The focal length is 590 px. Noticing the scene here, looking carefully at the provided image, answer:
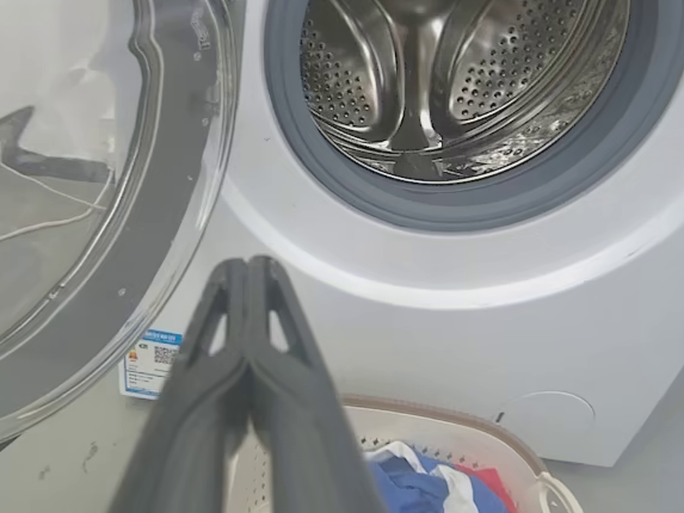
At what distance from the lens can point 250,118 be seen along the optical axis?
51.6 centimetres

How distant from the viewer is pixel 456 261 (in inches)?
23.59

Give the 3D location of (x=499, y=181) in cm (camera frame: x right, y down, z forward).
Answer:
(14.7, -7.1, 57.9)

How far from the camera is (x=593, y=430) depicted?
71.9 cm

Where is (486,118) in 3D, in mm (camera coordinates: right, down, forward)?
(204, -199, 870)

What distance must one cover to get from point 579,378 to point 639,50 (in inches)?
13.57

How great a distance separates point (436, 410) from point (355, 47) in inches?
20.35

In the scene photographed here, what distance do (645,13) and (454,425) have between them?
0.409m

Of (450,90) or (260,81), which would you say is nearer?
(260,81)

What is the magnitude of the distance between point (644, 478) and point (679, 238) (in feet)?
1.253

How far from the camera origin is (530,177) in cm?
57.0

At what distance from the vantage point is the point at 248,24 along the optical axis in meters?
0.472

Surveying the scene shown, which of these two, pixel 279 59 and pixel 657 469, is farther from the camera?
pixel 657 469

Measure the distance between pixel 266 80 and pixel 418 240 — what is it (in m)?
0.213

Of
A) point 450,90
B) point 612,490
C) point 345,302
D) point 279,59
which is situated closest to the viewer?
point 279,59

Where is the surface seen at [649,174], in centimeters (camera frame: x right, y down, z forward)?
(27.0, -7.3, 54.8)

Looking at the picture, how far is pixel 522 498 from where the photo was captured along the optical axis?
1.908ft

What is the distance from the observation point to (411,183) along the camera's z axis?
58.3 centimetres

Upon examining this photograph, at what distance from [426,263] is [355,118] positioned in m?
0.376

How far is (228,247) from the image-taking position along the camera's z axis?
563 millimetres

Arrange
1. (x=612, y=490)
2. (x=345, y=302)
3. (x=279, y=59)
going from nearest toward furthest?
1. (x=279, y=59)
2. (x=345, y=302)
3. (x=612, y=490)

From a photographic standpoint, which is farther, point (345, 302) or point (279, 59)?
point (345, 302)

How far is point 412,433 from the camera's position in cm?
62.3
